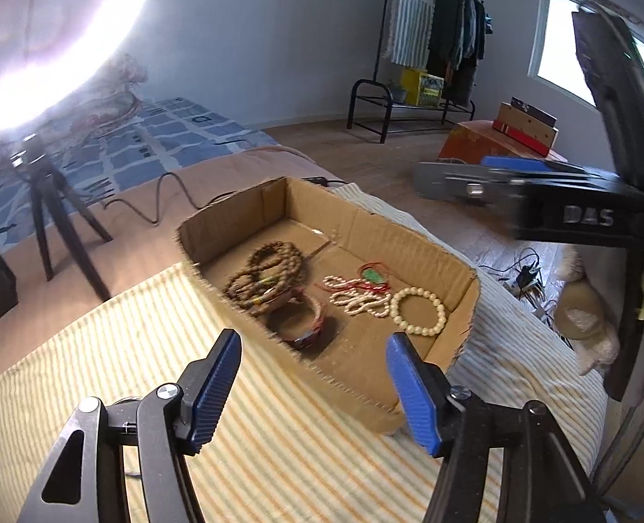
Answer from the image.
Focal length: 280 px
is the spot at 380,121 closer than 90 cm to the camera no
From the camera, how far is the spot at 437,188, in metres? about 0.125 m
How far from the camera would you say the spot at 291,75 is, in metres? about 1.573 m
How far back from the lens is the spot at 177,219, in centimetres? about 36.8 cm
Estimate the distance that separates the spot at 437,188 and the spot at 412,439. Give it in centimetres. about 19.1 cm
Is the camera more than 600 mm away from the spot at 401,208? yes
